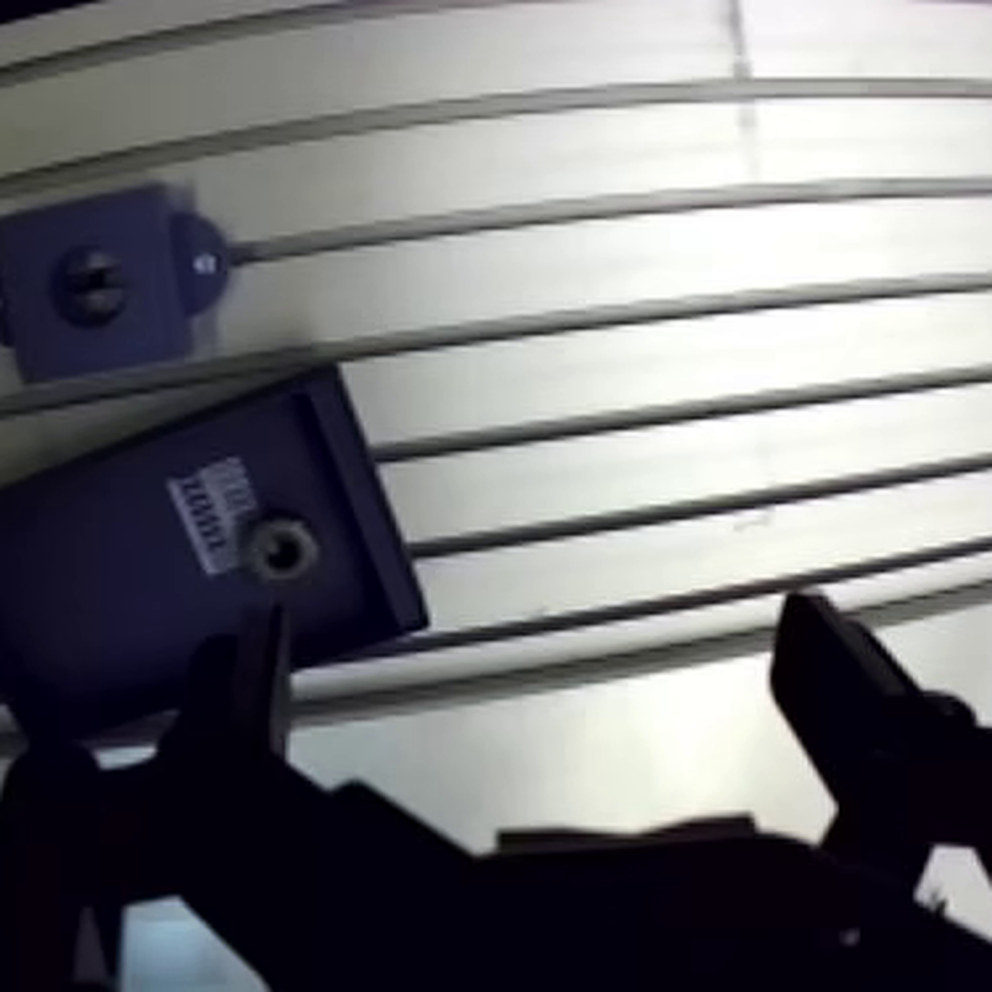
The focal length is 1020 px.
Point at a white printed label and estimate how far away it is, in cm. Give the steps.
Position in the image: (215, 494)
Edges: (202, 467), (239, 563)
Size in the image = √((239 − 202)² + (563 − 467)²) = 103 px
Physical size ≈ 4.9 cm
Depth = focal length × physical size ÷ size in the image = 1020 × 4.9 ÷ 103 = 48.5 cm
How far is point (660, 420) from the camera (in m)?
0.47
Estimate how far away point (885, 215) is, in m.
0.43
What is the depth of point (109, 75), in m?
0.40
